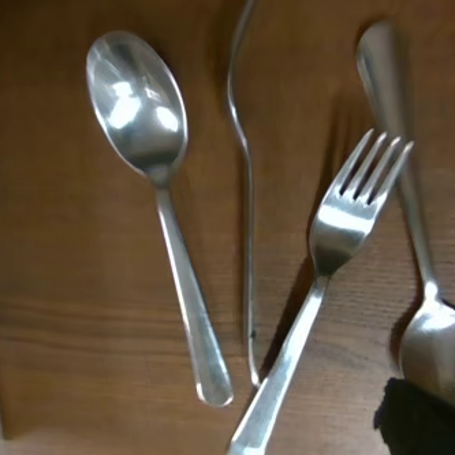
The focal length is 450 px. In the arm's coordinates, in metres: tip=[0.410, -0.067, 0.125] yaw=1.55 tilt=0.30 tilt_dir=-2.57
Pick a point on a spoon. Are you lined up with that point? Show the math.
Spoon: at (137, 103)
Where the gripper would land: (232, 258)
Error right in the picture ≈ -0.045 m
Error up in the picture ≈ 0.076 m
Picture right, in the arm's axes = (cos(yaw), sin(yaw)) = (cos(1.55), sin(1.55)) = (0.021, 1.000)
Picture up, in the arm's axes = (-sin(yaw), cos(yaw)) = (-1.000, 0.021)
Move = error right × picture right + error up × picture up = -0.045 × (0.021, 1.000) + 0.076 × (-1.000, 0.021) = (-0.077, -0.043) m
New position = tip + move = (0.410, -0.067) + (-0.077, -0.043) = (0.333, -0.110) m
Distance to move = √((-0.077)² + (-0.043)²) = 0.088 m
Lined up (within 0.02 m)? 0.088 ≥ 0.02, so no
